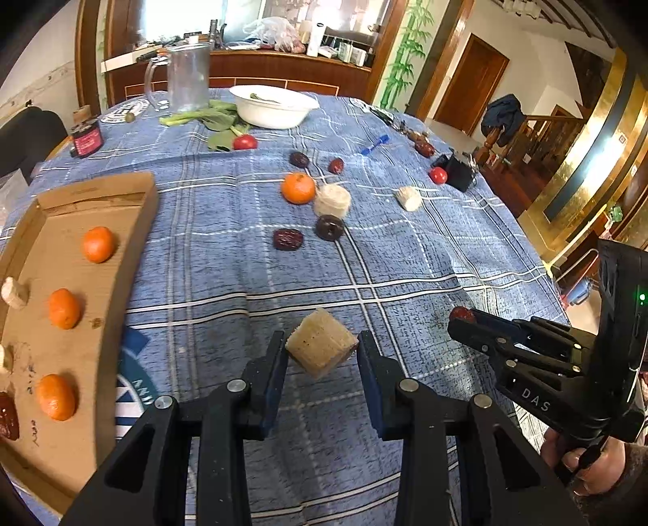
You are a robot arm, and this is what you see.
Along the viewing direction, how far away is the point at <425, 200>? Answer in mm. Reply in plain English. Seen from the camera, the point at <425, 200> lies at a depth of 321 millimetres.
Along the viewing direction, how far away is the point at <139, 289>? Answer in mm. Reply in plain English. Seen from the camera, the point at <139, 289> lies at a depth of 161 millimetres.
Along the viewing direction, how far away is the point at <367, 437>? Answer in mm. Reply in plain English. Seen from the camera, the point at <367, 437> lies at a depth of 138 millimetres.
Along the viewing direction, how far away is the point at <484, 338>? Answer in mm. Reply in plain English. Seen from the camera, the point at <484, 338> lies at a depth of 143 millimetres.
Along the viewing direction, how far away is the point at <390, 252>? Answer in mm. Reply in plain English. Seen from the camera, the point at <390, 252> lies at a depth of 247 millimetres.
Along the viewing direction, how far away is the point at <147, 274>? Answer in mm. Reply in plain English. Seen from the camera, the point at <147, 274> lies at a depth of 169 millimetres.
